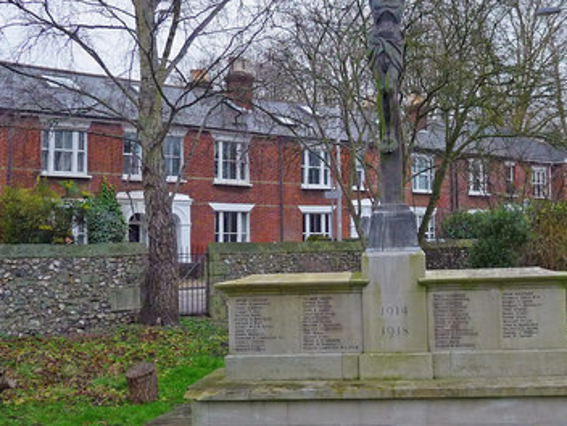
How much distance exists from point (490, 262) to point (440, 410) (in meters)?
10.2

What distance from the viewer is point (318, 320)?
6980 mm

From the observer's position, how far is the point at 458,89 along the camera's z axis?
54.9 ft

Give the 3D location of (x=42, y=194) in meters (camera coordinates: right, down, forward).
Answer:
(-8.36, -0.67, 26.44)

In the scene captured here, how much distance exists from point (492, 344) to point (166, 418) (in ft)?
12.4

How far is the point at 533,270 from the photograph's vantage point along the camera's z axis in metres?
6.92

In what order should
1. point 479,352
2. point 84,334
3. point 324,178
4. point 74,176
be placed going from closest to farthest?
point 479,352, point 84,334, point 74,176, point 324,178

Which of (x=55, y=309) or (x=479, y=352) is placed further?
(x=55, y=309)

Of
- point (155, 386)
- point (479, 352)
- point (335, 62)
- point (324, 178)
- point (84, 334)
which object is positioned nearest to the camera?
point (479, 352)

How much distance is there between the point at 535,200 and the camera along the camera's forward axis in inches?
652

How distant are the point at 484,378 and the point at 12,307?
1097 cm

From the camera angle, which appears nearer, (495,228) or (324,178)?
(495,228)

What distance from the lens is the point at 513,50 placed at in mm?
20055

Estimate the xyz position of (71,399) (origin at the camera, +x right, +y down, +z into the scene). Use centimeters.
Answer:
(-261, 231, 940)

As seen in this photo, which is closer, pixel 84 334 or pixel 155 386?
pixel 155 386

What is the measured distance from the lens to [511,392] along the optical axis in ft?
20.7

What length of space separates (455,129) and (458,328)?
1170 cm

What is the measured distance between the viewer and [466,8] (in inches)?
646

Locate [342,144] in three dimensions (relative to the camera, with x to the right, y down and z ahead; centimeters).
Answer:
(159, -184, 1919)

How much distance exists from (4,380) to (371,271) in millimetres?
5268

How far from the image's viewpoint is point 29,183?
2735cm

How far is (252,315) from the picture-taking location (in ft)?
23.3

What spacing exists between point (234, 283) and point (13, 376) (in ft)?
16.8
